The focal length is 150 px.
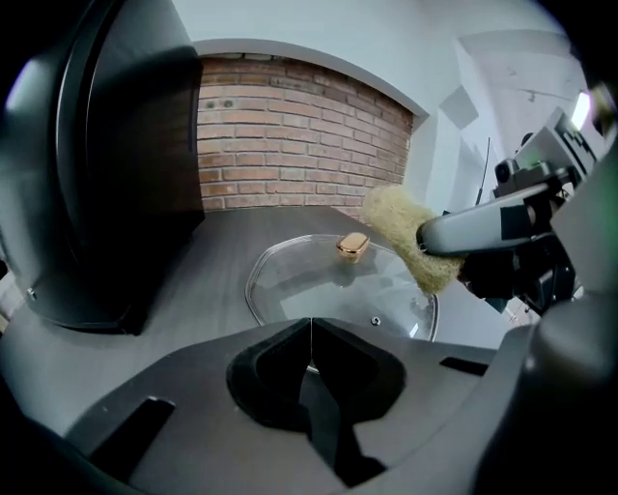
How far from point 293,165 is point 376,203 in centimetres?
61.3

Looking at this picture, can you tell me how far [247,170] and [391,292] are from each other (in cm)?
64.7

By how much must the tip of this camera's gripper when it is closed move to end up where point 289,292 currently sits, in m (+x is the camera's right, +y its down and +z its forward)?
(-0.037, 0.012, 0.090)

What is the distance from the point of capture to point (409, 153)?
77.7cm

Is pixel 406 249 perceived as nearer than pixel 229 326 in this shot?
Yes

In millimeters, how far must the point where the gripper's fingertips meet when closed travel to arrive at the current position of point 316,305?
75

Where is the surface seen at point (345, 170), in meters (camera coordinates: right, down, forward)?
(0.183, -0.394, 0.699)

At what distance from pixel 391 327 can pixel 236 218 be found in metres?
0.52

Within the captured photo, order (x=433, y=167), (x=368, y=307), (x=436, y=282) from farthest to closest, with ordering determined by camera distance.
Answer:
(x=433, y=167) > (x=368, y=307) > (x=436, y=282)

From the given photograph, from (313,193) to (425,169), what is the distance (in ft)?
2.44

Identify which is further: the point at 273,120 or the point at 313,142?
the point at 313,142

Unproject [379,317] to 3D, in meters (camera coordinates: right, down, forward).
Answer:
(0.088, 0.092, 0.165)

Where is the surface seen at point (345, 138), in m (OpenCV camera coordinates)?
(0.175, -0.535, 0.619)

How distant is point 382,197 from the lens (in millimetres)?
96

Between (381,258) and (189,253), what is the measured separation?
420 mm

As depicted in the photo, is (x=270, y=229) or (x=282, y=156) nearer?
(x=270, y=229)

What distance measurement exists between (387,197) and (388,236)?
2.9 centimetres

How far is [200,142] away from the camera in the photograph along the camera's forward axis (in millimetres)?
419

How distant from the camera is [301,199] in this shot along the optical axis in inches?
27.16

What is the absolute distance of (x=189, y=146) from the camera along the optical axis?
25.1 centimetres

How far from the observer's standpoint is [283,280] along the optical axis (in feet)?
0.72

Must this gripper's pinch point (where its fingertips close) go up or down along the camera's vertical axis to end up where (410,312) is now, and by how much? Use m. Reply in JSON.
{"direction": "down", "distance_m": 0.040}

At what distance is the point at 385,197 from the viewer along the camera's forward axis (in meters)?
0.10

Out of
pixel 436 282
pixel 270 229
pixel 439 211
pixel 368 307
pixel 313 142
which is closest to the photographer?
pixel 436 282

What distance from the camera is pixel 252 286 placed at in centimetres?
20.2

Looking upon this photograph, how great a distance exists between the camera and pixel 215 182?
1.684 ft

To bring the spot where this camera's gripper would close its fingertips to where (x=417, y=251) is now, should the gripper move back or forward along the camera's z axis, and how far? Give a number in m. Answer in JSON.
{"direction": "back", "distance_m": 0.020}
